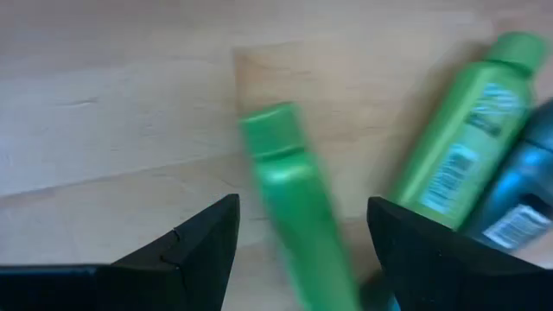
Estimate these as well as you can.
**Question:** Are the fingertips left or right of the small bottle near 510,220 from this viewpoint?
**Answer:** left

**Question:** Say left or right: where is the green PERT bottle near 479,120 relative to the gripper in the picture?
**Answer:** right

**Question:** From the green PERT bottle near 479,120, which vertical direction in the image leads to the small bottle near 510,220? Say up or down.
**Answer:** down

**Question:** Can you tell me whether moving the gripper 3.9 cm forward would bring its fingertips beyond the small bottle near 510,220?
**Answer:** Yes.

